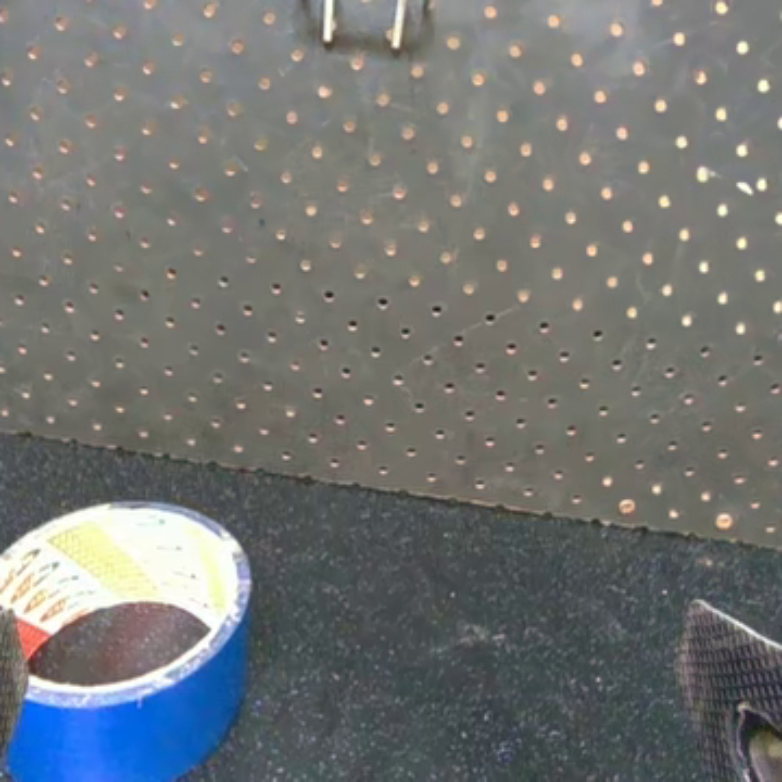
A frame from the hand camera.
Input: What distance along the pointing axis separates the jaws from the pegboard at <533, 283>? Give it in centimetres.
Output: About 24 centimetres.
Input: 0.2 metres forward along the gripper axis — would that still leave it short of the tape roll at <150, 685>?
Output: No
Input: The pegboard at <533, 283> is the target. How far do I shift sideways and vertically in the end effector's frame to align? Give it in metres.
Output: Move 0.08 metres to the right and 0.04 metres down.
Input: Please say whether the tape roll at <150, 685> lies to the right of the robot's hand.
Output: No
